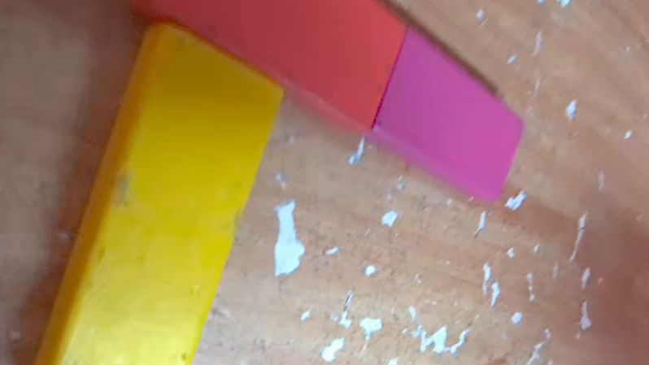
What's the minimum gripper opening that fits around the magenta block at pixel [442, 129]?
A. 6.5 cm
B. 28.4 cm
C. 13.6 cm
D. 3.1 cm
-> D
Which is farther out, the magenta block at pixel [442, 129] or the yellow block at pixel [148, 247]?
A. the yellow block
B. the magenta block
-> B
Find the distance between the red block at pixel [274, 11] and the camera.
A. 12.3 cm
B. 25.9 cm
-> A
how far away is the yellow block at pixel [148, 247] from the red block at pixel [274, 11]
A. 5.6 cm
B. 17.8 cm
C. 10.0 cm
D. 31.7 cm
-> A
